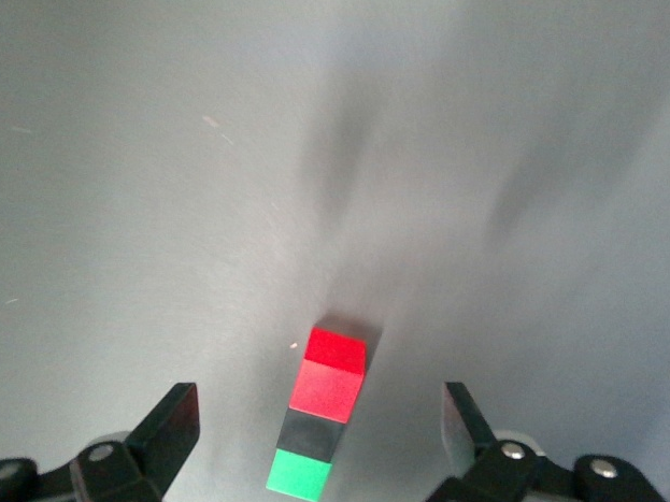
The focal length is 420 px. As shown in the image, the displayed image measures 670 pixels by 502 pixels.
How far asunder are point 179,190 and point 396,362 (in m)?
0.17

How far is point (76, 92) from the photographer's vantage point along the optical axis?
0.22 meters

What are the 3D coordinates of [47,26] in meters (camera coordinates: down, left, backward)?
(-0.114, 0.145, -0.211)

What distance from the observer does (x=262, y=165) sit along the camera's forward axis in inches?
8.89

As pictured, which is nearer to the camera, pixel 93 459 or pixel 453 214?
pixel 93 459

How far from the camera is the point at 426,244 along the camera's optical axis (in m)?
0.23

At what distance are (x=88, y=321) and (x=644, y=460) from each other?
1.227 feet

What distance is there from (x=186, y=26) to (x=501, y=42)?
0.504 feet

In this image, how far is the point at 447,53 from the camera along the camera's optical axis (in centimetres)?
19.9

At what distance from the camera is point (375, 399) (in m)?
0.27

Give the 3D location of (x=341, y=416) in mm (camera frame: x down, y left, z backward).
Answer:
(89, -4, -224)

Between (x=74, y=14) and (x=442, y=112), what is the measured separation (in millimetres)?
191

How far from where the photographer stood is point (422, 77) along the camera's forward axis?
204 mm

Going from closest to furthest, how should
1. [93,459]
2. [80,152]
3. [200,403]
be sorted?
[93,459], [80,152], [200,403]

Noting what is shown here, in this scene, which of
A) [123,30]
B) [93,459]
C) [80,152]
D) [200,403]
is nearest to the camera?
[93,459]

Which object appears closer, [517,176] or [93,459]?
[93,459]

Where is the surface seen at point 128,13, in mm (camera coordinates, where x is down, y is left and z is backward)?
(-118, 102, -205)

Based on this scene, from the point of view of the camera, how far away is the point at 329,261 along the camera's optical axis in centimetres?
24.1

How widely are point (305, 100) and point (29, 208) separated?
17.7 cm

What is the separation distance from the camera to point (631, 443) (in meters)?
0.27

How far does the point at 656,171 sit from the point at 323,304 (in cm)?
19.1

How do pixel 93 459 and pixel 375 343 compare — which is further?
pixel 375 343

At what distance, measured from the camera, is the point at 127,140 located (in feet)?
0.74
